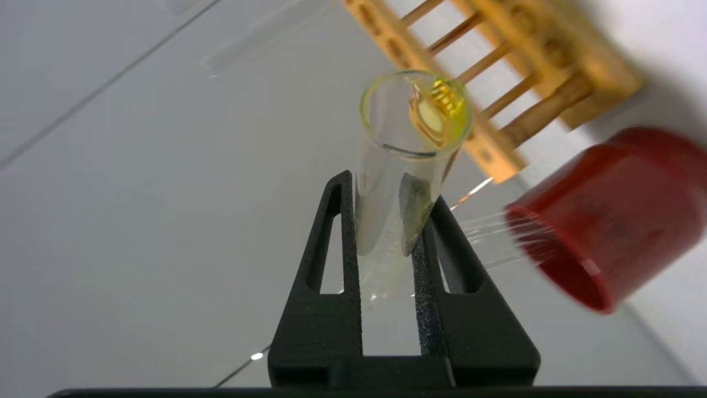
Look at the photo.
Between the surface at (x=563, y=98) and the surface at (x=384, y=373), what's closest to the camera?
=> the surface at (x=384, y=373)
Determine whether the surface at (x=614, y=233) or the surface at (x=650, y=336) is closer to the camera.
=> the surface at (x=614, y=233)
I'm trying to figure out if the surface at (x=385, y=372) or the surface at (x=307, y=131) is closer to the camera. Which?
=> the surface at (x=385, y=372)
Work out how far the surface at (x=463, y=172) is from the camera's viewpoint.
=> about 41.0 centimeters
Q: distance between the surface at (x=563, y=98) and the surface at (x=307, y=131)?
=> about 28.9 centimeters
